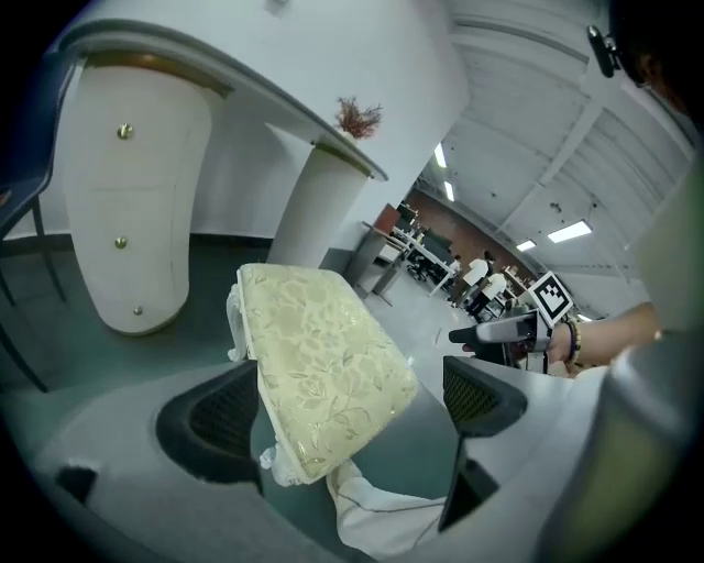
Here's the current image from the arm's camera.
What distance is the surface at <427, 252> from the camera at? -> Approx. 3.59 meters
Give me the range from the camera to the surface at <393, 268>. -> Approx. 2.11 meters
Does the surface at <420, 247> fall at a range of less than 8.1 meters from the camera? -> Yes
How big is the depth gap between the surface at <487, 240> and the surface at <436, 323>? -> Approx. 2.13 meters
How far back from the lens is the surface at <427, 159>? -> Approx. 1.64 meters
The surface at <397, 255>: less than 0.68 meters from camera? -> No
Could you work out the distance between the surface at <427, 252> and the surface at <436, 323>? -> Approx. 1.72 meters
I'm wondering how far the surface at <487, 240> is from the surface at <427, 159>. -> Approx. 4.88 meters
